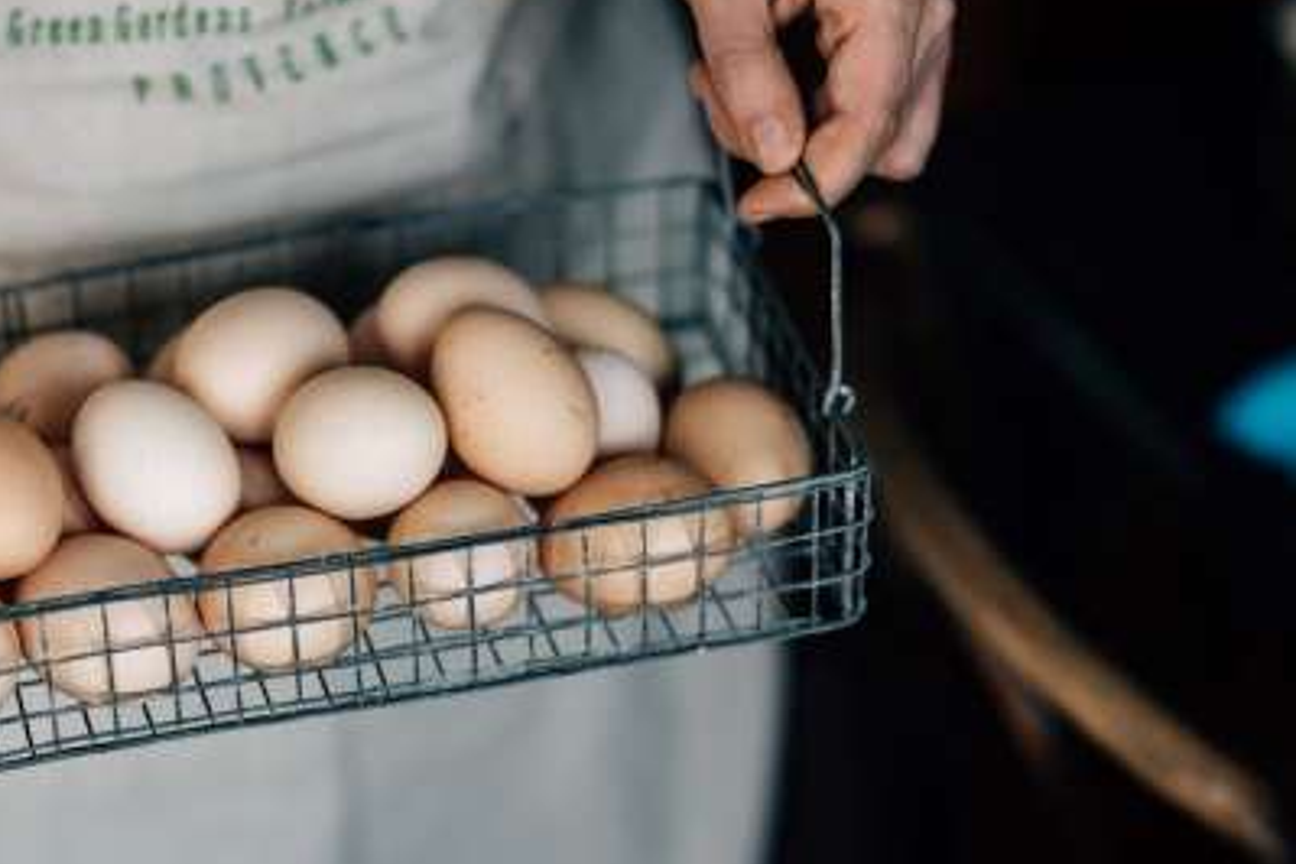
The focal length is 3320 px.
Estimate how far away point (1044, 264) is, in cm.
131.7
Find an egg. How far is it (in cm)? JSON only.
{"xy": [112, 625], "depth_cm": 90.6}
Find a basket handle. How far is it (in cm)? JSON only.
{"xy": [836, 284], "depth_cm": 90.1}
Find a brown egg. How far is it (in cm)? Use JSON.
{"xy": [635, 544], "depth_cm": 93.7}
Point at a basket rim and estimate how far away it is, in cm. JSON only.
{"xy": [345, 560], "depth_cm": 88.1}
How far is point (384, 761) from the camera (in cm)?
117.2
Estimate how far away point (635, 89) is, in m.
1.187
